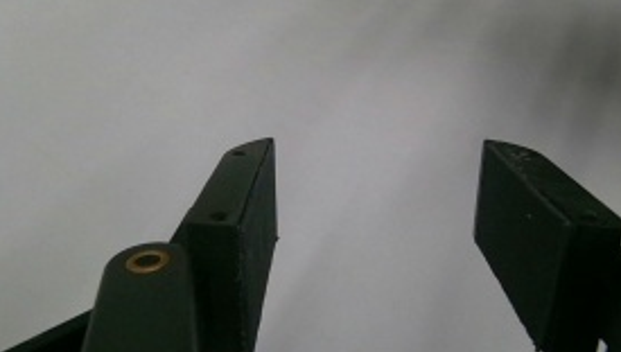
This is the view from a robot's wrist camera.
The camera's distance to the spot at pixel (464,319) comes out to 182 millimetres.
The 3D distance between the spot at pixel (464,319) and the spot at pixel (394,265) comes to 33 millimetres.
The segment joining the spot at pixel (19,213) and the spot at pixel (319,107) has a length of 120 millimetres.
In camera coordinates, the spot at pixel (23,199) has a depth of 167 millimetres.
A straight line from the spot at pixel (328,37) to the spot at pixel (23,199) would be 147 millimetres long.
The picture puts the spot at pixel (613,141) at a depth of 250 millimetres.
Between the spot at pixel (319,107) and the spot at pixel (394,265), the more distant from the lens is the spot at pixel (319,107).
